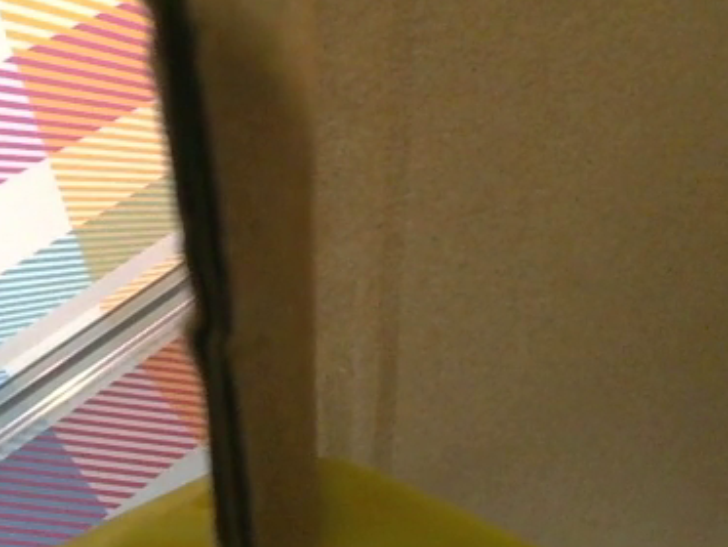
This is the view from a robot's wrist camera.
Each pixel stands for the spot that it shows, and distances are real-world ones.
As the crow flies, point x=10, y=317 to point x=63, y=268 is 5.1 centimeters.
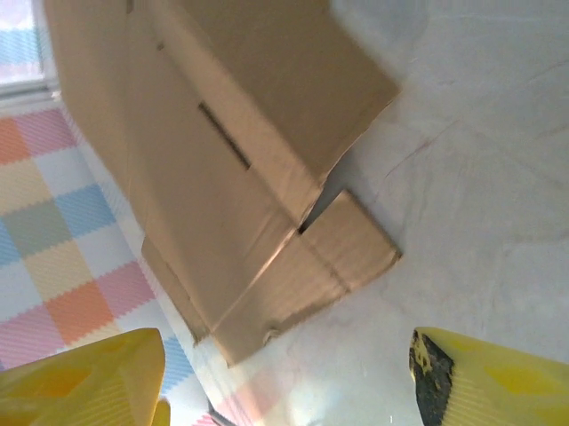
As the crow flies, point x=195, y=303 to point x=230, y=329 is 8.1 centimeters.
